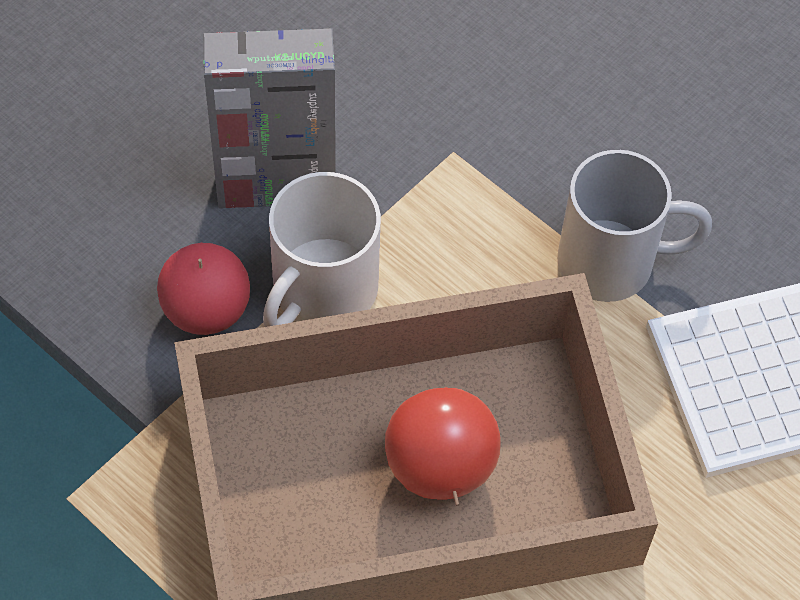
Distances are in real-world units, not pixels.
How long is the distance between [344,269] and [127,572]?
1.071 metres

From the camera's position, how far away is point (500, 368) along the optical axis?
4.664ft

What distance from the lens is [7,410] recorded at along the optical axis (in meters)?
2.434

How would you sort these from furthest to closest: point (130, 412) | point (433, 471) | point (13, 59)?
point (13, 59) → point (130, 412) → point (433, 471)

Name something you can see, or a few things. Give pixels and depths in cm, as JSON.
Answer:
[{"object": "box", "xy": [269, 110], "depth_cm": 137.8}]

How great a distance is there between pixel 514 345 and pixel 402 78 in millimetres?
263

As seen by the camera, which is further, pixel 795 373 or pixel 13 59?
pixel 13 59

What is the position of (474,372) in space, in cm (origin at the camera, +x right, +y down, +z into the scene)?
(5.6, 5.4, 141.9)

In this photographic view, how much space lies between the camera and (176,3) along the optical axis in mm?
1587

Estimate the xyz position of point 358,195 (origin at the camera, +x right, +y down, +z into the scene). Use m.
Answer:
(-0.031, -0.077, 1.401)

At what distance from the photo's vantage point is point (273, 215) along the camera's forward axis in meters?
1.376

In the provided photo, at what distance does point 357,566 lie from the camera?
4.150 feet

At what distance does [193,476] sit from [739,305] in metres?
0.430

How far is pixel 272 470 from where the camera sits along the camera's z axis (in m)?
1.376

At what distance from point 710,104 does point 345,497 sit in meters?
0.459

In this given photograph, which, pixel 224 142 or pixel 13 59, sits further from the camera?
pixel 13 59

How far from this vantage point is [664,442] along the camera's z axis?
1.398 meters

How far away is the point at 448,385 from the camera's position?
4.638 ft
